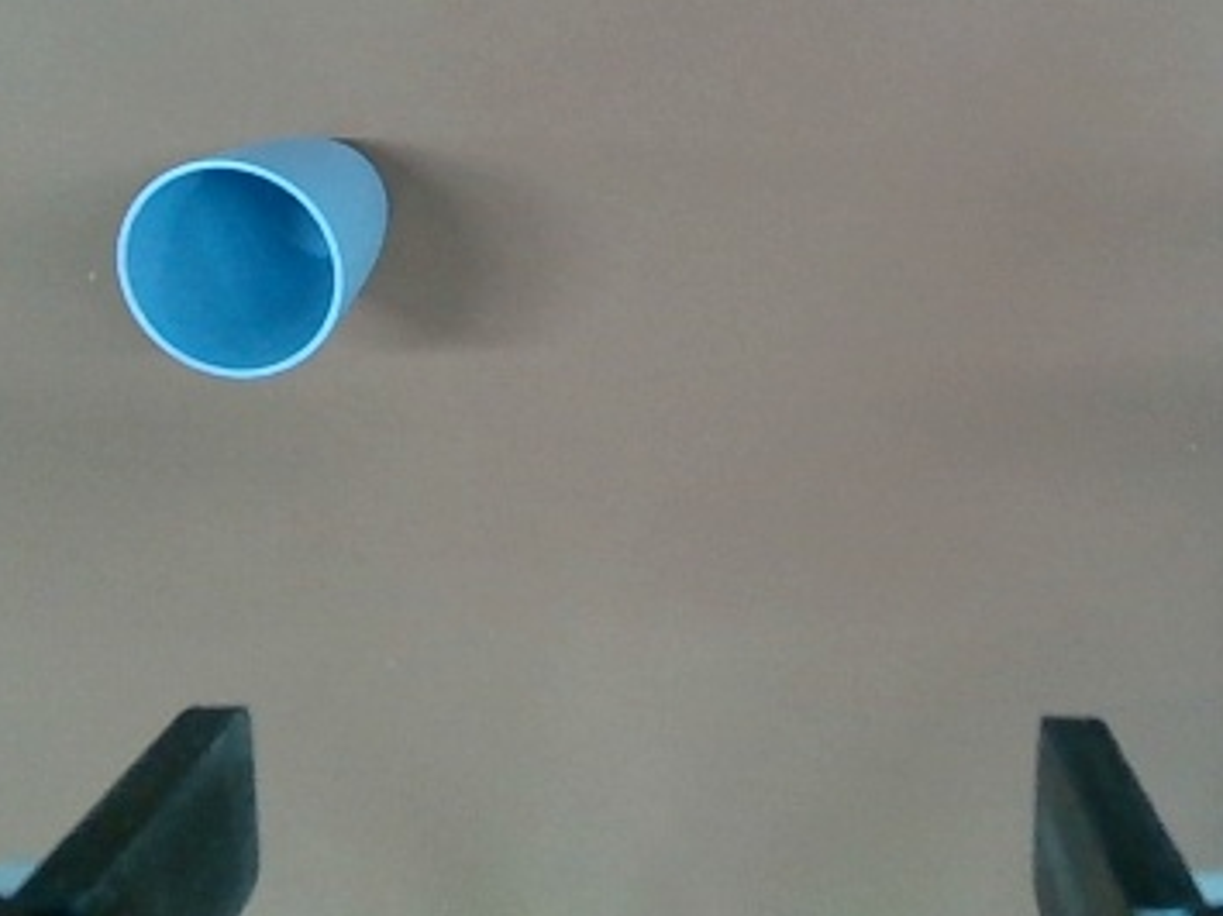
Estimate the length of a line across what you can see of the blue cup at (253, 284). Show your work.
True size ~ 8.3 cm
Edges: (253, 146), (253, 377)
Size in the image = 377 - 146 = 231 px
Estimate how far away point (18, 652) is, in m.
0.624
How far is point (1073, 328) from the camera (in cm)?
57.0
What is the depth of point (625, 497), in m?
0.596
